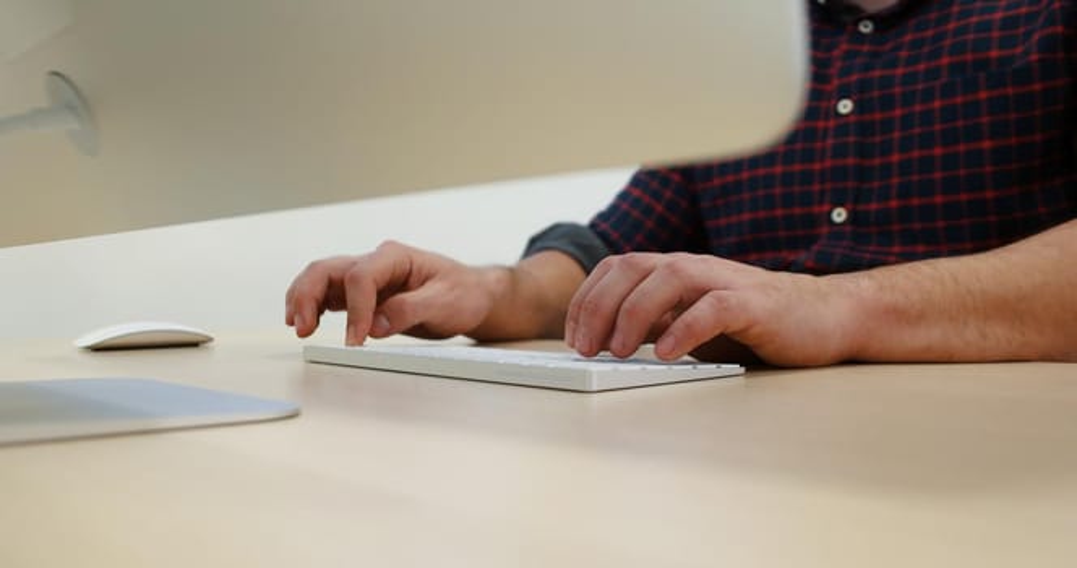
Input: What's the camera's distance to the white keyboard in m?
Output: 0.921 m
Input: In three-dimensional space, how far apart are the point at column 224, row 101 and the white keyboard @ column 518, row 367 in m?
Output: 0.257 m
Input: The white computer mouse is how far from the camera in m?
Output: 1.257 m
